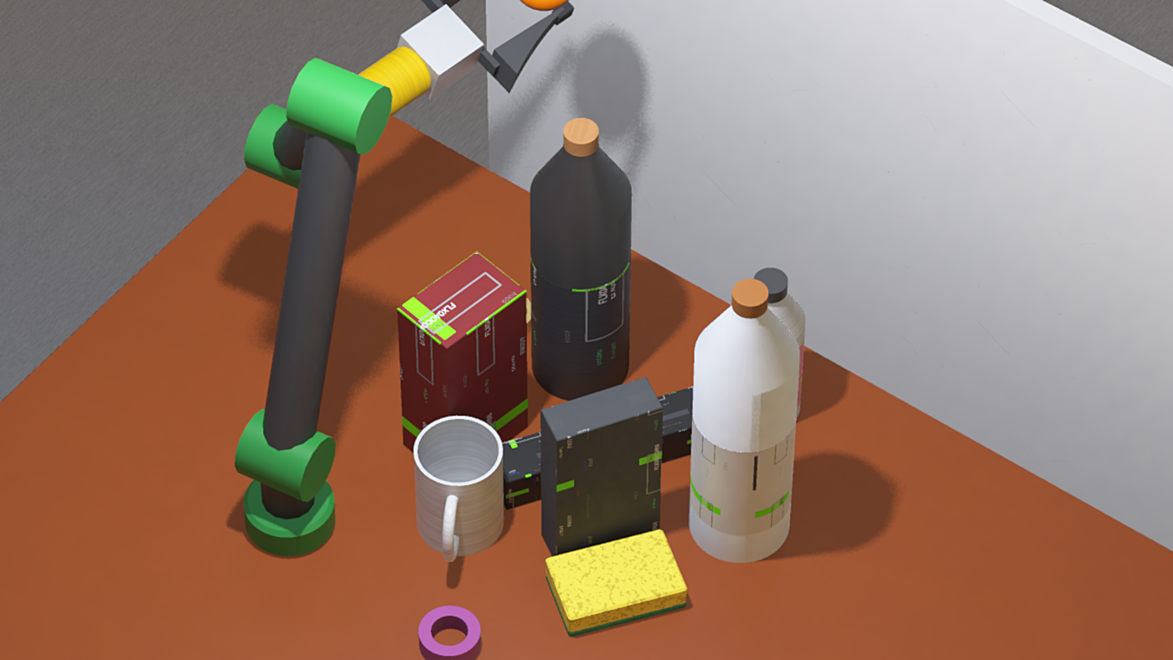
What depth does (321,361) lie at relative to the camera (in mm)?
3824

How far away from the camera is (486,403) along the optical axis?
155.73 inches

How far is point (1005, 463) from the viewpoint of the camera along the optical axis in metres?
4.012

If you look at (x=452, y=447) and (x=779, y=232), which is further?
(x=779, y=232)

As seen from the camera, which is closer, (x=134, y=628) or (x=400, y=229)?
(x=134, y=628)

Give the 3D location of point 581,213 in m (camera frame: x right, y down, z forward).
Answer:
(-0.004, -0.100, 3.871)

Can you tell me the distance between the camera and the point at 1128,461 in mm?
4338

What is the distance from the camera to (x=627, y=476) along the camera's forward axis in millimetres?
3880

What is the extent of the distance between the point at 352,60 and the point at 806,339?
34.89 inches

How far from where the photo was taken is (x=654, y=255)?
4613 mm

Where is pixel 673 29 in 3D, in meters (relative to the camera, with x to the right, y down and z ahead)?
(0.083, -0.288, 4.346)

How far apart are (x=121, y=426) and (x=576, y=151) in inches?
19.95

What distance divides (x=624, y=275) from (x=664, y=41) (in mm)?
472

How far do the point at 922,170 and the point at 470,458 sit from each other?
570mm

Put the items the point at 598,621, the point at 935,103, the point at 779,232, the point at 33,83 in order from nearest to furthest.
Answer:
the point at 598,621 → the point at 935,103 → the point at 779,232 → the point at 33,83

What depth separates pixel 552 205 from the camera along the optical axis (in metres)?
3.877

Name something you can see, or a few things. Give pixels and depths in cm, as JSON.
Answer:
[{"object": "bottle", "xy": [580, 267], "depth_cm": 391.4}, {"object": "box", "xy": [465, 351], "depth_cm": 387.6}]

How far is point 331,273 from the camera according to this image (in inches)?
148.54
